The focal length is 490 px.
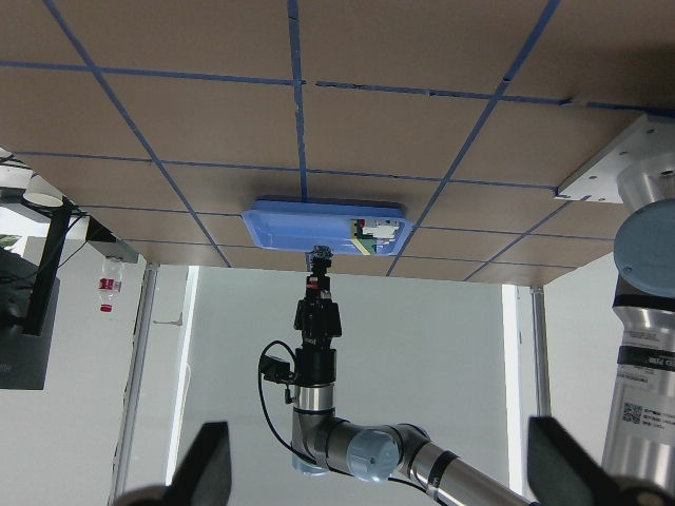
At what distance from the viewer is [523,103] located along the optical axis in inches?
23.70

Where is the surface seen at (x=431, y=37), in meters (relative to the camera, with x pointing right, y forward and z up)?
(0.094, 0.499, 0.220)

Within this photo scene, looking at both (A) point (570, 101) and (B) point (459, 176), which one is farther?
(B) point (459, 176)

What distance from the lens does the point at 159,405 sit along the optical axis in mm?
2472

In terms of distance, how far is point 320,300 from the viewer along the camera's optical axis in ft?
2.90

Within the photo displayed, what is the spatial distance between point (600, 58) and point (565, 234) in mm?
595

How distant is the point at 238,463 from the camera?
245.9 centimetres

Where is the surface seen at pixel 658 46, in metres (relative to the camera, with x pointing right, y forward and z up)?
(0.324, 0.495, 0.210)

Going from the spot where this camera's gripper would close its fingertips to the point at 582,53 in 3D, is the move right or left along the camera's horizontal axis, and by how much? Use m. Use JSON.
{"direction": "right", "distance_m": 0.242}

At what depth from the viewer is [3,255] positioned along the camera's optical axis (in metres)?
1.13

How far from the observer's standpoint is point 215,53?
21.22 inches

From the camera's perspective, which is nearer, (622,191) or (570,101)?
(570,101)

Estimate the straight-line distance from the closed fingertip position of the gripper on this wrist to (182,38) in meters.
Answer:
0.49

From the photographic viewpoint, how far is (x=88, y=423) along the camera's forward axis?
94.27 inches

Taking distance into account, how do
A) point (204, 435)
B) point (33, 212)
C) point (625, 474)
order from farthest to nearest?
point (33, 212)
point (625, 474)
point (204, 435)

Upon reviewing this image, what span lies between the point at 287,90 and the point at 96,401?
234.3 cm

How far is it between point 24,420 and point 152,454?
64.7 centimetres

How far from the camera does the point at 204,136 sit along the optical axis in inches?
28.40

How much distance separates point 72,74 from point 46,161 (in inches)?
11.96

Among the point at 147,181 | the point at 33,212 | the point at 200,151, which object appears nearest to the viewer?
the point at 200,151

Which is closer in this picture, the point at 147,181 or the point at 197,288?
the point at 147,181

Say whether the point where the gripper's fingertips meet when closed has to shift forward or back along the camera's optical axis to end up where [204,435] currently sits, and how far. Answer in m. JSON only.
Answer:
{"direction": "back", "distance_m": 0.026}

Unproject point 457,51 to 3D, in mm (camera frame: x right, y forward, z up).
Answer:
(124, 516, 213)

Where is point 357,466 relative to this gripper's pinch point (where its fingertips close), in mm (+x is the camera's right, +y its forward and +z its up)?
(14, 569, -260)

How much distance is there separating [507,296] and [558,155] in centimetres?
205.9

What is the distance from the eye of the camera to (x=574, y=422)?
96.03 inches

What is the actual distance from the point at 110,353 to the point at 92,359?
9.2 centimetres
